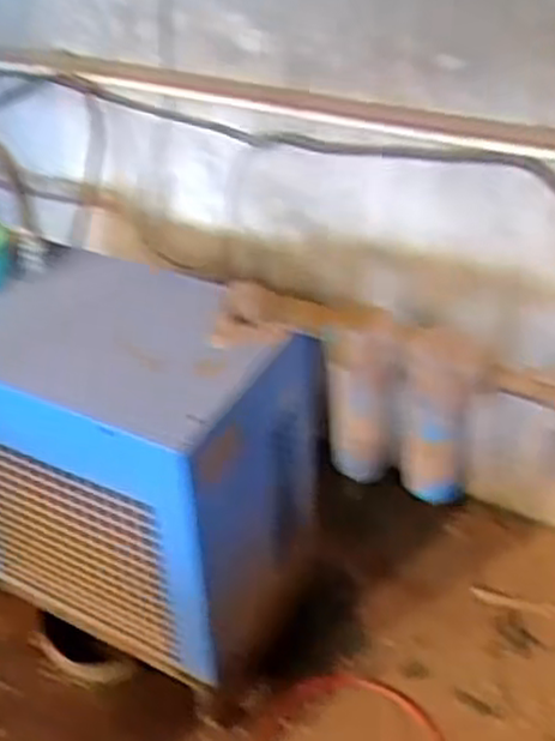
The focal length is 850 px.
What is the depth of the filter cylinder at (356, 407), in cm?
128.3
